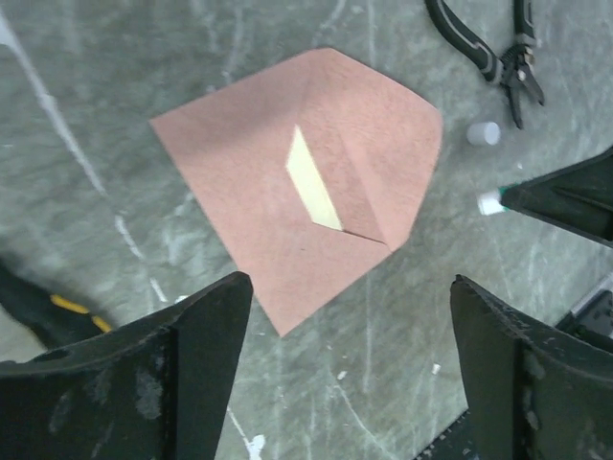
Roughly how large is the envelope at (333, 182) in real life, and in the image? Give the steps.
True size ~ 16.5 cm
Endpoints: (264, 70), (381, 260)
Size in pixels = sqrt((381 - 264)**2 + (260 - 70)**2) = 223 px
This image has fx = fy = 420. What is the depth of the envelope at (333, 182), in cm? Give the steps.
Depth = focal length * true size / size in pixels = 420 * 16.5 / 223 = 31.1 cm
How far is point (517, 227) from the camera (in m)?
0.434
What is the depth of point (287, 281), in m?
0.293
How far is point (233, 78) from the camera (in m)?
0.255
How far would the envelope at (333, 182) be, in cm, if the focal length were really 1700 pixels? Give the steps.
Depth = focal length * true size / size in pixels = 1700 * 16.5 / 223 = 125.8 cm
